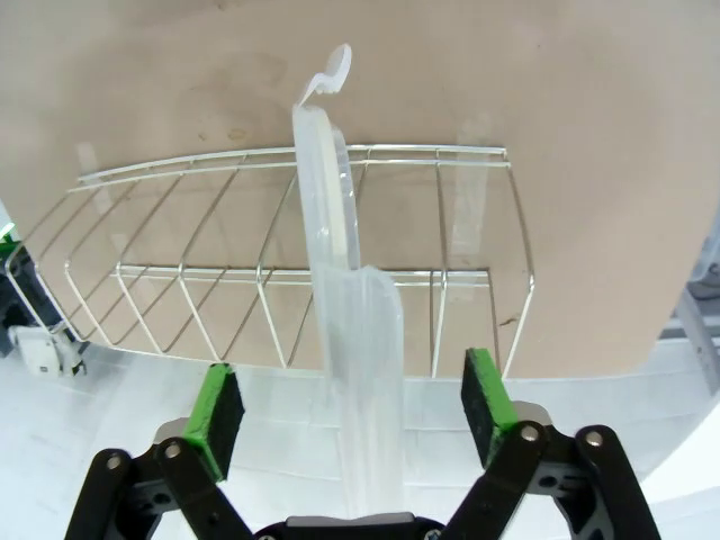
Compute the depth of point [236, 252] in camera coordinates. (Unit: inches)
approximately 10.8 inches

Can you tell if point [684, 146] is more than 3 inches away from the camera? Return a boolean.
true

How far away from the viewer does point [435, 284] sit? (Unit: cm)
approximately 26.2 centimeters

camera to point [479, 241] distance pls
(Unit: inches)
approximately 9.3 inches

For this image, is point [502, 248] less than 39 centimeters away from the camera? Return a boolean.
true

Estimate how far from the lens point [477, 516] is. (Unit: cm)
approximately 6.9 centimeters

